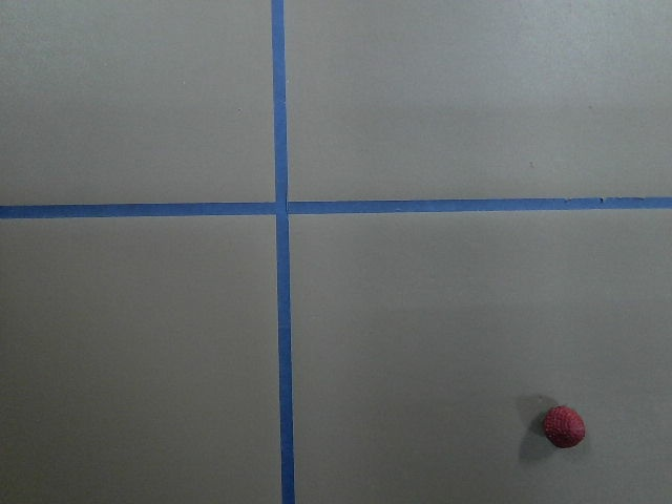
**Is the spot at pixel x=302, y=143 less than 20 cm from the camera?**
no

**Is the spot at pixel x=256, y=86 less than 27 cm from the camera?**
no

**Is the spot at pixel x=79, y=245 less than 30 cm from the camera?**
no

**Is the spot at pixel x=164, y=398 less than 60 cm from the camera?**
yes

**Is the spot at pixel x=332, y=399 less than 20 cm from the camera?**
no

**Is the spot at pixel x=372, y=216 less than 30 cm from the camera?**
no

